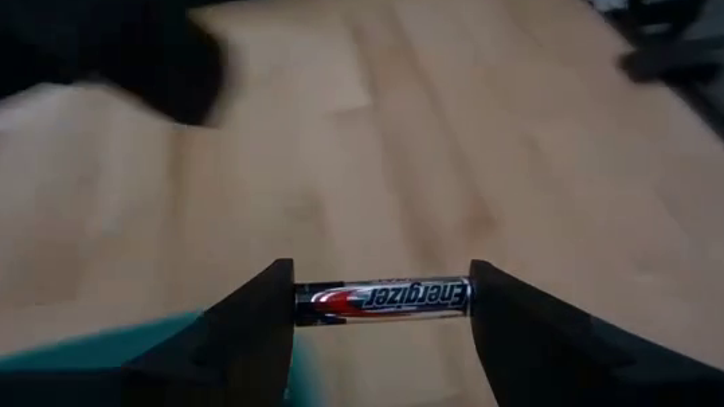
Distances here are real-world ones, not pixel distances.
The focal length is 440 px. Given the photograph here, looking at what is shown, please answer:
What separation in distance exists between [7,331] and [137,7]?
20.3 cm

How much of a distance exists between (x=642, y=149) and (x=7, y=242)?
0.369 meters

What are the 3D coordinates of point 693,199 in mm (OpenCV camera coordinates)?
(174, -2, 236)

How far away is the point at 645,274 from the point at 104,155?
1.031 ft

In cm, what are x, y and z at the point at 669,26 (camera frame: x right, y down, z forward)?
(21.6, -12.5, 31.6)

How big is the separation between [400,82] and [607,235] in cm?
15.6

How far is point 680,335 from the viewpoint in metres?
0.197

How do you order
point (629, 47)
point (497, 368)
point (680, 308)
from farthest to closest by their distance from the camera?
point (629, 47), point (680, 308), point (497, 368)

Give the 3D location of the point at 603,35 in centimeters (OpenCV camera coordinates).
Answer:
(17.1, -11.9, 31.6)

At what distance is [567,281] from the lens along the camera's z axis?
213mm

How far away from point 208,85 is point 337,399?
0.452 feet

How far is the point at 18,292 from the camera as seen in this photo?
22.0 cm

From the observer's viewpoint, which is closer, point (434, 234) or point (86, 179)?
point (434, 234)

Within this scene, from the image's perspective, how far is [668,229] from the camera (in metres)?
0.227

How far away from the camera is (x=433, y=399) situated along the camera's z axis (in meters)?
0.186

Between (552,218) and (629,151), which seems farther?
(629,151)

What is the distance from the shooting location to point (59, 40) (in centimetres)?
8.4

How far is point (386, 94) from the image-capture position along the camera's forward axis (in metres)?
0.292

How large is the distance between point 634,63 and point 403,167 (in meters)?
0.177

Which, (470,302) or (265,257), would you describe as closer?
(470,302)

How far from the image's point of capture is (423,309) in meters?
0.087

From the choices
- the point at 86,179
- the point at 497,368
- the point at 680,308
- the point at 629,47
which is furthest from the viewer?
the point at 629,47

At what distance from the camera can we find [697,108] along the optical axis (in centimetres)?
27.2
